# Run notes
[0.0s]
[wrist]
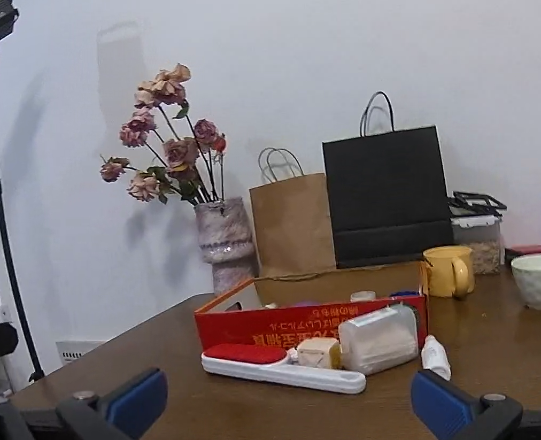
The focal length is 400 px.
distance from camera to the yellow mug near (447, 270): 0.65 metres
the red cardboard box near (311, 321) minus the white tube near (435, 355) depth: 0.13 metres
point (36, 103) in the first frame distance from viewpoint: 1.34 metres
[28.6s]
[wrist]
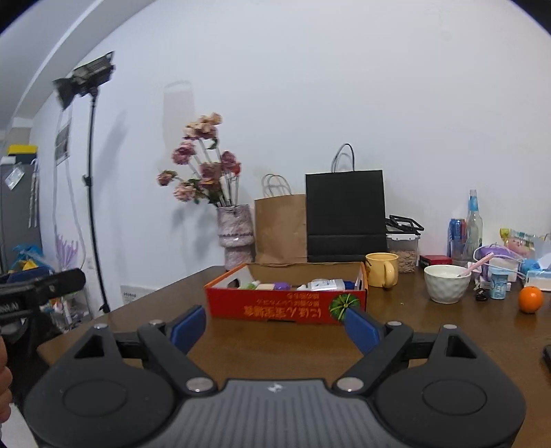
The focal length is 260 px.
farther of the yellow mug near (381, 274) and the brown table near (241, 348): the yellow mug
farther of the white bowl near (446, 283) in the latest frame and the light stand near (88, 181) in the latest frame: the light stand
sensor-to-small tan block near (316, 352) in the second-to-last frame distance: 0.43 metres
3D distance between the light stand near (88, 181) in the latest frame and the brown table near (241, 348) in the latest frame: 0.99 metres
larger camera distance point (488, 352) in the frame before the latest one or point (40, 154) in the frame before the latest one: point (40, 154) in the frame before the latest one
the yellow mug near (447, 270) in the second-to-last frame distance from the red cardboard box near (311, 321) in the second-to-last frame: 0.30 metres
